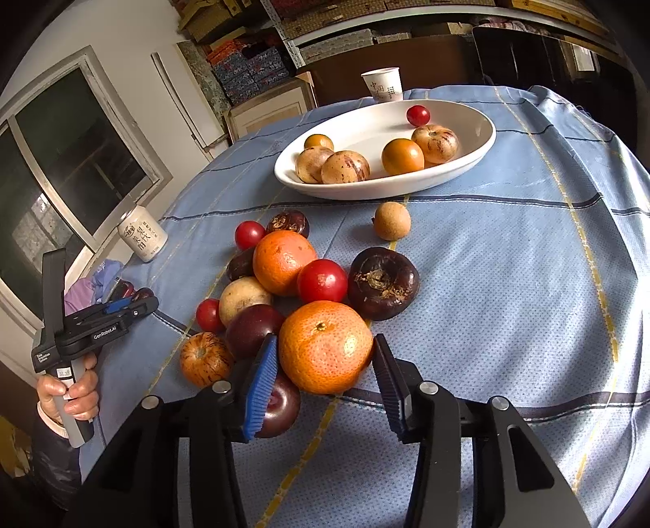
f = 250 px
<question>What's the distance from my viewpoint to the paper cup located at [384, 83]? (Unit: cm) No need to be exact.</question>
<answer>34 centimeters.</answer>
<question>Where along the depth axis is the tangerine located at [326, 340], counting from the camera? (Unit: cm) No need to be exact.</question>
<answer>11 centimeters.</answer>
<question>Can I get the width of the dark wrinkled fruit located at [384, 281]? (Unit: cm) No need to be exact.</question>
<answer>4 centimeters.</answer>
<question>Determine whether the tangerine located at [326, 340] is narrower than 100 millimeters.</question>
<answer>Yes.</answer>
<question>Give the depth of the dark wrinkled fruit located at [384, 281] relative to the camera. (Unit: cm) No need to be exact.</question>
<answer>14 centimeters.</answer>
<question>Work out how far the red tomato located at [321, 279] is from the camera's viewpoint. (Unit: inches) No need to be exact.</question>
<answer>5 inches.</answer>
